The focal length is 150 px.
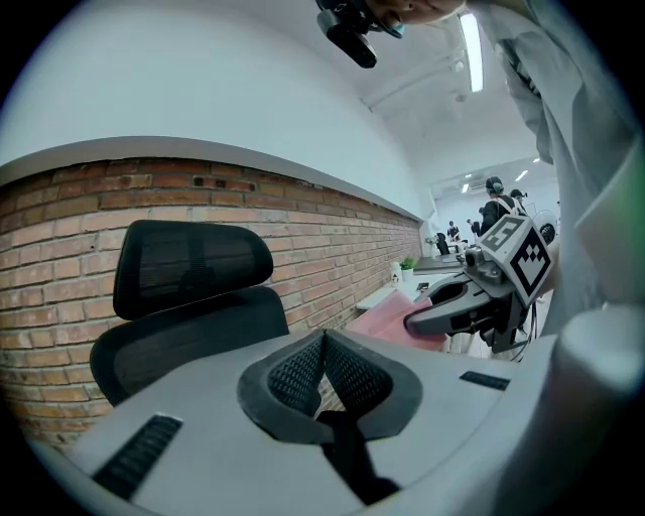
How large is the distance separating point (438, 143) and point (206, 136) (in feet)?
11.756

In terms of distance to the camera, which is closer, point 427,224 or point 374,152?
point 374,152

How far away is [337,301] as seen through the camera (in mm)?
869

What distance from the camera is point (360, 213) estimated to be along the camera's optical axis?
3.937ft

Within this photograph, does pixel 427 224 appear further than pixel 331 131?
Yes

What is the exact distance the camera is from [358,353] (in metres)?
0.072

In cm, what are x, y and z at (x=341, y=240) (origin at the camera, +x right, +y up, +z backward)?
(12.1, 8.5, -97.8)

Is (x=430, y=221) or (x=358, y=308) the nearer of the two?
(x=358, y=308)

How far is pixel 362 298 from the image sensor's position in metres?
1.056

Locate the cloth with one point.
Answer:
(388, 325)

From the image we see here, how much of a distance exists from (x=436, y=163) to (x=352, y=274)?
3016 millimetres

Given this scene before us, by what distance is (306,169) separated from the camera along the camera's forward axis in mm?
669

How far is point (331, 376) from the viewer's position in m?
0.090

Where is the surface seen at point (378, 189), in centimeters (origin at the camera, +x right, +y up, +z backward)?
(45.0, 51.1, -113.0)

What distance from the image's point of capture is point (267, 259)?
1.495 ft

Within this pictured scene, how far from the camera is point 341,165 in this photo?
0.820 metres

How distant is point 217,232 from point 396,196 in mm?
1600

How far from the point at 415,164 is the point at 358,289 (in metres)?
2.942
